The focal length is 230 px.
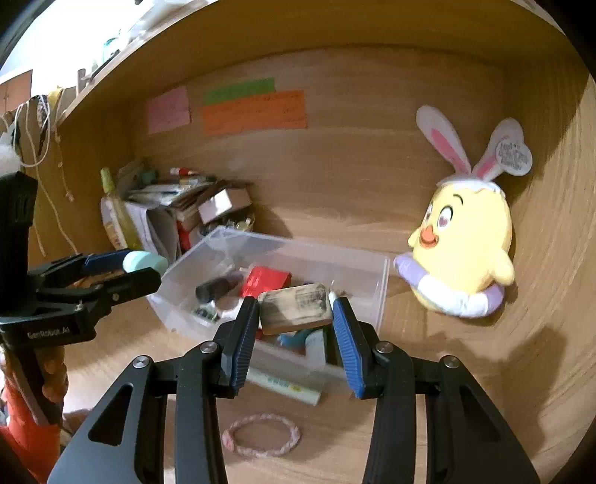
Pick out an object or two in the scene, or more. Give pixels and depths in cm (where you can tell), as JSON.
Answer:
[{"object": "wooden block", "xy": [295, 307], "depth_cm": 12.7}, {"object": "clear bin", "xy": [380, 294]}]

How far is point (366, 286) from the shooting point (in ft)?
0.973

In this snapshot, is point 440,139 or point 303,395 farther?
point 440,139

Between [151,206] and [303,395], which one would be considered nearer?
[303,395]

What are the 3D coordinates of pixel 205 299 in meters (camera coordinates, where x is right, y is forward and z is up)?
(-0.109, 0.264, -0.064)

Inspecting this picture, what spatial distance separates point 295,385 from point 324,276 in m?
0.157

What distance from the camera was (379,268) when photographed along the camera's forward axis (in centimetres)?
27.3

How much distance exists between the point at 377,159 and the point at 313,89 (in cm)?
14.6

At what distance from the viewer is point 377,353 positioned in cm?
7.4

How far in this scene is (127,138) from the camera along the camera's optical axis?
1.402 ft

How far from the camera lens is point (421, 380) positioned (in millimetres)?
62

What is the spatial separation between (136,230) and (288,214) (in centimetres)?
30.0

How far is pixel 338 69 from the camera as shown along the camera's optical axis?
25.8 cm

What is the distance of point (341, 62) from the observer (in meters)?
0.251

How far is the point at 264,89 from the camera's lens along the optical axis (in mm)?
309

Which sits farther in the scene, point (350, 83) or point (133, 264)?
point (350, 83)

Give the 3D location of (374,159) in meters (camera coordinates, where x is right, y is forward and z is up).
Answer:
(0.123, 0.319, 0.133)

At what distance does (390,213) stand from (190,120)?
0.416m
